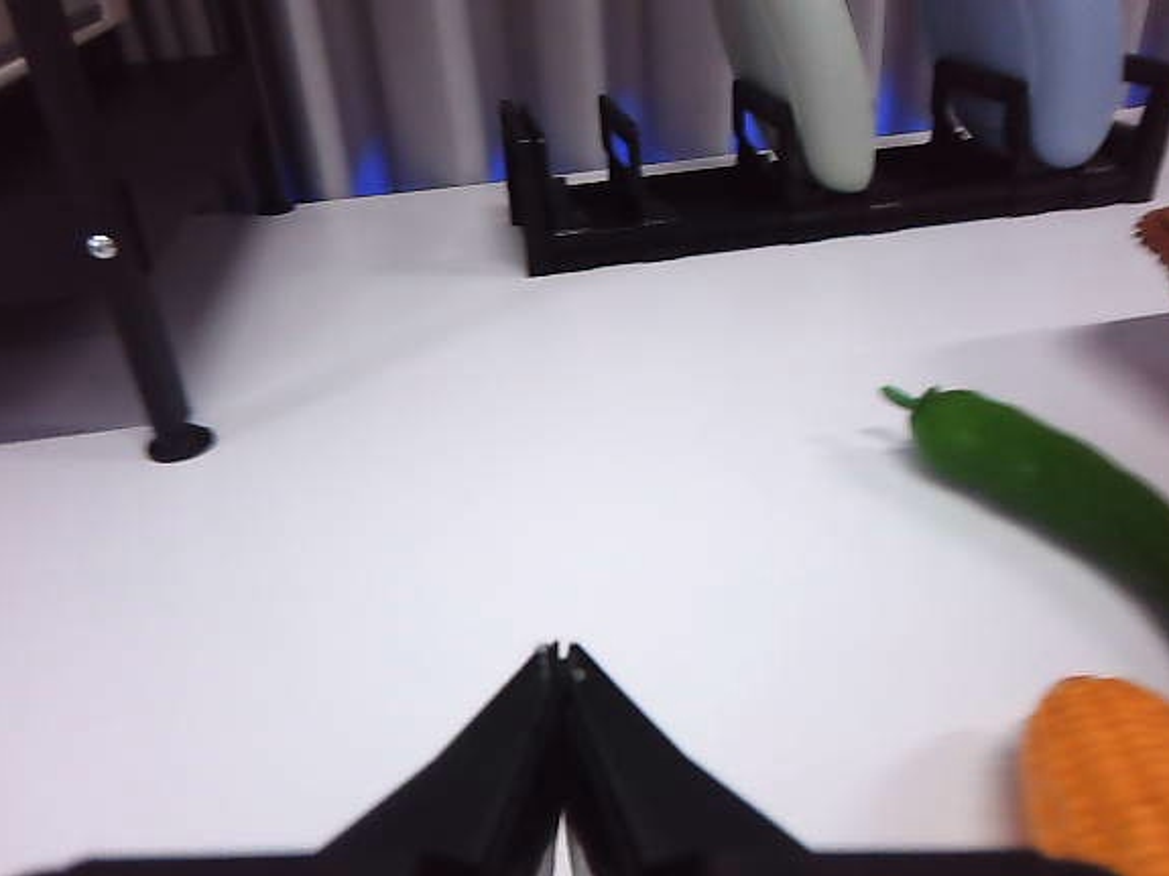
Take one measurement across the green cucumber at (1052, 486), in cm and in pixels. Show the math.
True span ≈ 3.4 cm
Opposite edges: (1030, 524), (1082, 439)
Apparent span = √((1082 - 1030)² + (524 - 439)²) = 100 px
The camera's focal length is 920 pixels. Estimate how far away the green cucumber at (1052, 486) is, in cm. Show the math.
Depth = focal length · true span / apparent span = 920 · 3.4 / 100 = 31.3 cm
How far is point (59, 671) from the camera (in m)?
0.291
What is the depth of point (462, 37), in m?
0.685
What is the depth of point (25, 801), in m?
0.249
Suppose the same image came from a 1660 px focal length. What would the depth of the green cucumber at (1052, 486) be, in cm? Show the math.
Depth = focal length · true span / apparent span = 1660 · 3.4 / 100 = 56.4 cm
